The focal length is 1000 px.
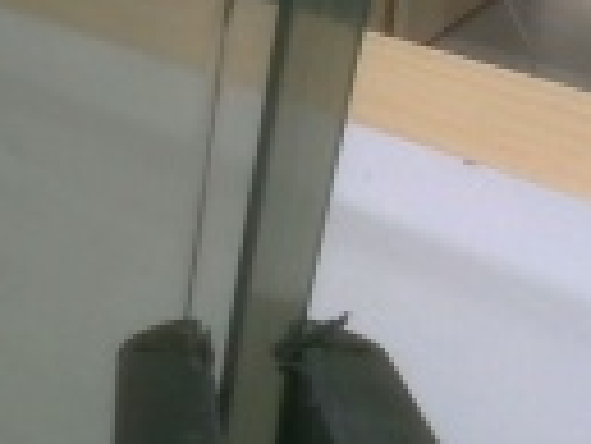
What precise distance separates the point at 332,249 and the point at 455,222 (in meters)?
0.035

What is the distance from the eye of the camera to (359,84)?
0.373 m

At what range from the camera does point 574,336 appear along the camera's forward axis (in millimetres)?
232

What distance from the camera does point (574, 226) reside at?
0.269 metres

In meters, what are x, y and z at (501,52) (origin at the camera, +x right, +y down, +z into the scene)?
(0.334, -0.276, 1.771)

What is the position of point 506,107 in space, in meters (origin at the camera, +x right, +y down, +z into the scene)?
(0.070, -0.038, 0.362)

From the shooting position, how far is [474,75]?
38.3 cm

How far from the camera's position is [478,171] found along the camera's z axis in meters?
0.289

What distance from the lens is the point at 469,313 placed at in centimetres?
23.8

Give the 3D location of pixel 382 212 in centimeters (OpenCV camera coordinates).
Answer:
(2.2, -0.2, 27.1)

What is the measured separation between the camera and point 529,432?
8.14 inches

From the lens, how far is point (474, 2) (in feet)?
6.161

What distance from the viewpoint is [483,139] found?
344 mm
